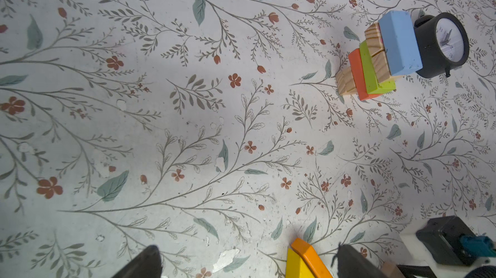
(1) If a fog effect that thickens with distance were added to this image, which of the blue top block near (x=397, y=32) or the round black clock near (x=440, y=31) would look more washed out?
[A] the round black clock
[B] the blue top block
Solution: [A]
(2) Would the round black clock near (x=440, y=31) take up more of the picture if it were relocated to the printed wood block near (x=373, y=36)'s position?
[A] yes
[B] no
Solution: [A]
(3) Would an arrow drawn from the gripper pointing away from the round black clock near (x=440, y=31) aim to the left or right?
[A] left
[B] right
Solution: [A]
